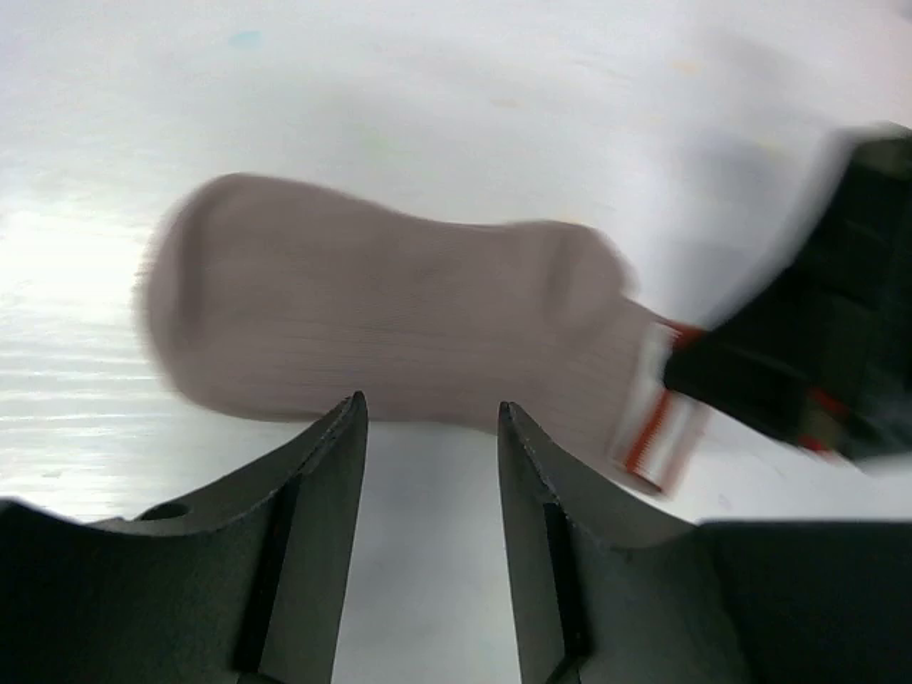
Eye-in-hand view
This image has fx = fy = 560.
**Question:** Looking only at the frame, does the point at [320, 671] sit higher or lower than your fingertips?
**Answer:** lower

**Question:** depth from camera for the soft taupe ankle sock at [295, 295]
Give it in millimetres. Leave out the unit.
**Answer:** 195

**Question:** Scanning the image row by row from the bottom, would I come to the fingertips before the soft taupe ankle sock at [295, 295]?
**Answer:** yes

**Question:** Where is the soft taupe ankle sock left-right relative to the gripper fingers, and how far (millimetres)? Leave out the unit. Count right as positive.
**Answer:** -50

